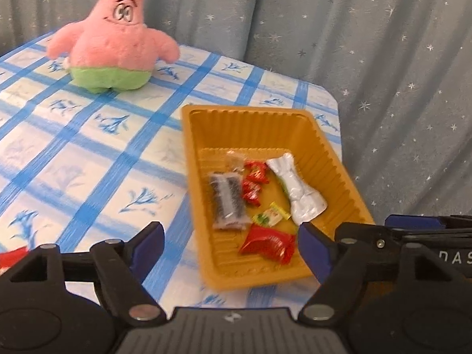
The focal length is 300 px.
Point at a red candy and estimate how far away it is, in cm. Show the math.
Position in the image: (276, 244)
Edge pixels: (265, 257), (272, 228)
Size in pixels = sqrt((272 - 265)^2 + (257 - 228)^2) = 30 px
True size: about 3.6 cm
Depth = focal length * true size / size in pixels = 300 * 3.6 / 30 = 36.0 cm
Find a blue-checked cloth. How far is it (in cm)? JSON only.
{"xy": [28, 158], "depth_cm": 37.5}
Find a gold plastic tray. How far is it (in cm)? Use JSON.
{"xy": [260, 133], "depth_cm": 47.8}
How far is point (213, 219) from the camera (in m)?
0.369
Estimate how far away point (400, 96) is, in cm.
76.3
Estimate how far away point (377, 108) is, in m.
0.815
